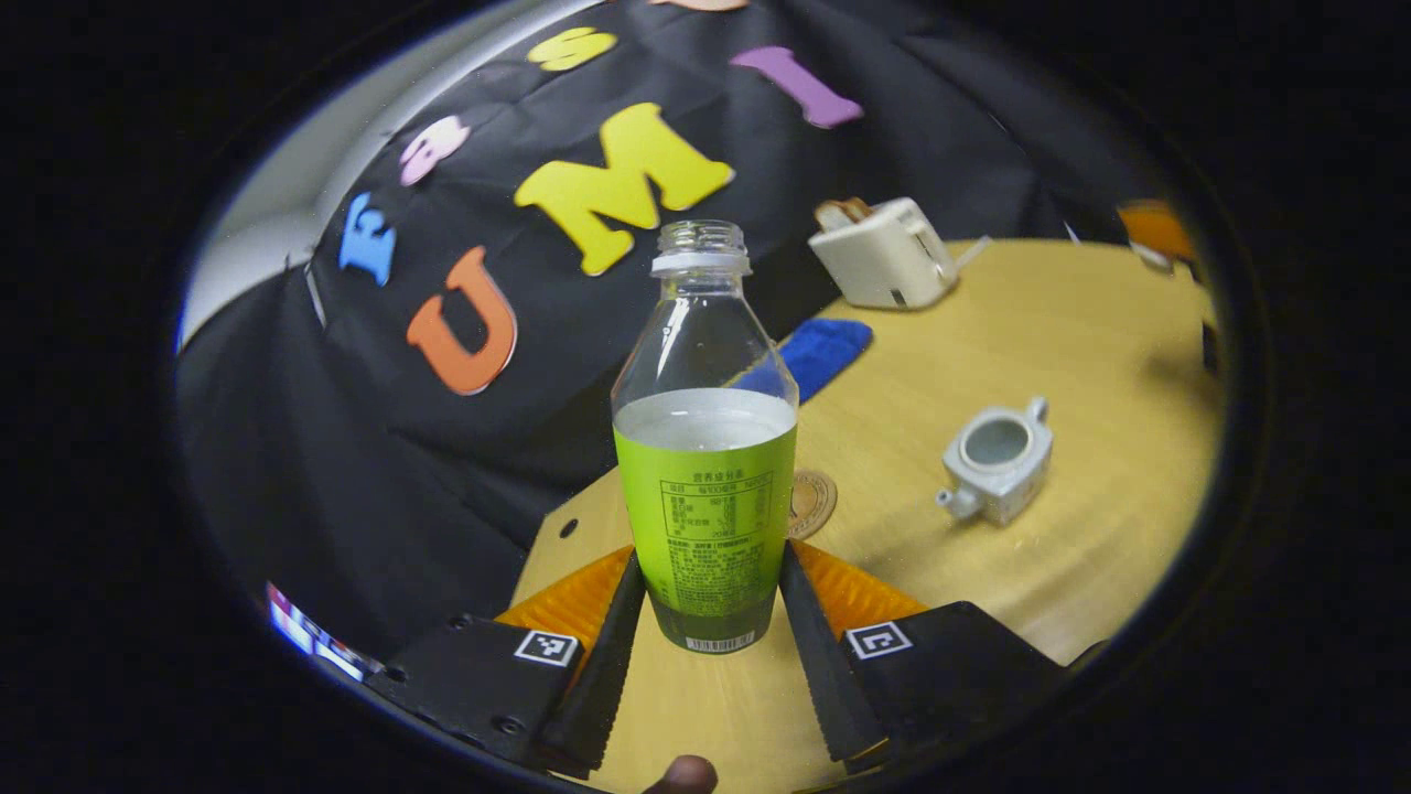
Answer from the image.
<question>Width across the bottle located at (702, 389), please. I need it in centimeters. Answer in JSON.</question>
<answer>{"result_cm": 5.0}</answer>
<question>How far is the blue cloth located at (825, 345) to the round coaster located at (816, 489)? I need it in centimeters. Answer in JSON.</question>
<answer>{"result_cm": 27.6}</answer>
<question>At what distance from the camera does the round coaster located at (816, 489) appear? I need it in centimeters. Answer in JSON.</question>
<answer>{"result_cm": 28.8}</answer>
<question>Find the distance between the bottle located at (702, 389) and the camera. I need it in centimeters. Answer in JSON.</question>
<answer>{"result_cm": 8.9}</answer>
